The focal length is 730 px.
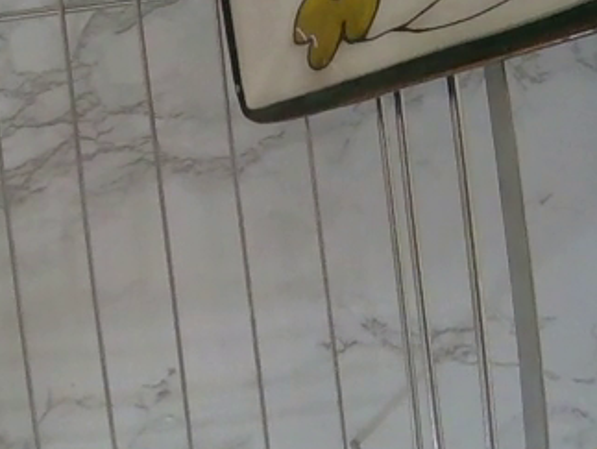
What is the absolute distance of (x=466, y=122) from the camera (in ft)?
1.02

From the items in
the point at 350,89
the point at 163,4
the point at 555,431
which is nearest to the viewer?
the point at 350,89

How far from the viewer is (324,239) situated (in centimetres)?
30.9

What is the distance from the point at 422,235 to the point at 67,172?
0.15m

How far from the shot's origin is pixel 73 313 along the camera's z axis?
0.993ft

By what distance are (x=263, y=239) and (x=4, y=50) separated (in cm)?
13.6

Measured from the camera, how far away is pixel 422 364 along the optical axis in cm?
31.6

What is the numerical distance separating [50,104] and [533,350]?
208mm

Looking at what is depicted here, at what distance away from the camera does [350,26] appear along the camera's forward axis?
21.3 centimetres

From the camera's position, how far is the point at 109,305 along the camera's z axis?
304 millimetres

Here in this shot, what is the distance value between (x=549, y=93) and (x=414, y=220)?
7.7 centimetres

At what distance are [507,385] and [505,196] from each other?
0.14 m

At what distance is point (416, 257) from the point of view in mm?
312

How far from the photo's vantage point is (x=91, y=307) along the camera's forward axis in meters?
0.30

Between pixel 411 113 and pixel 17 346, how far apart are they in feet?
0.64

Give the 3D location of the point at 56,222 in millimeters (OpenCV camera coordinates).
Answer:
(-103, -1, 300)

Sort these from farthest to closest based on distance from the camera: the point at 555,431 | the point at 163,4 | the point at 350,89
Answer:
the point at 555,431
the point at 163,4
the point at 350,89

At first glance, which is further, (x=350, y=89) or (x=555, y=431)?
(x=555, y=431)

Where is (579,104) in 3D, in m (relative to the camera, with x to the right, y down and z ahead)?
(0.116, -0.050, 0.315)

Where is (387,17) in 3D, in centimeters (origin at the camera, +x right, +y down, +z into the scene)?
(2.4, -5.6, 19.8)

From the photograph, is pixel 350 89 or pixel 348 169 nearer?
pixel 350 89

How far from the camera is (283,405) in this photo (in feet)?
1.02

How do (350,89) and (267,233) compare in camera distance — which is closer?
(350,89)
